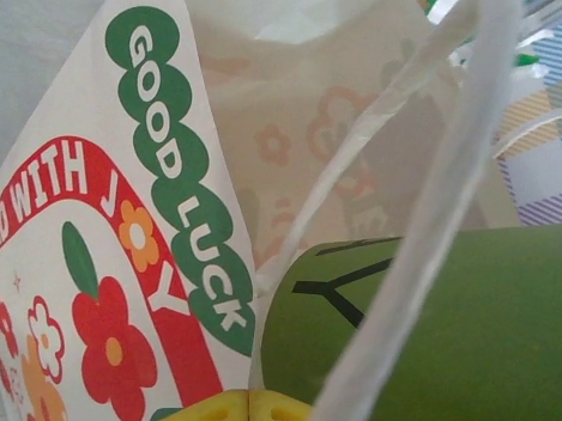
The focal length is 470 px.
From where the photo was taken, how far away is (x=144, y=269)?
136mm

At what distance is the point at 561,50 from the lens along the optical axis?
0.790m

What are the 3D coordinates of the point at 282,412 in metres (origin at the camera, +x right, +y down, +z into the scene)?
(0.000, 0.035, 0.079)

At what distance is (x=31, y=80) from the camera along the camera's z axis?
35.0 cm

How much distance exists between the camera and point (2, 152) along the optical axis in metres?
0.320

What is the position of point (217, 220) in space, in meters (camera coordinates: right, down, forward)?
(-0.016, 0.003, 0.114)

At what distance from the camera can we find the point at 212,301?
11.6cm

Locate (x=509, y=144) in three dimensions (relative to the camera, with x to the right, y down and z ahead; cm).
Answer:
(37.9, -11.0, 81.7)

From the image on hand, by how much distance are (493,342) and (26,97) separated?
35.7 centimetres

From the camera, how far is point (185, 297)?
4.87 inches

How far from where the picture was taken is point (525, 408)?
89 mm

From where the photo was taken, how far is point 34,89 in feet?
1.146

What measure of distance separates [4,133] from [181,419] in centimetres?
32.3

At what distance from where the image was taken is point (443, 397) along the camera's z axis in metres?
0.102
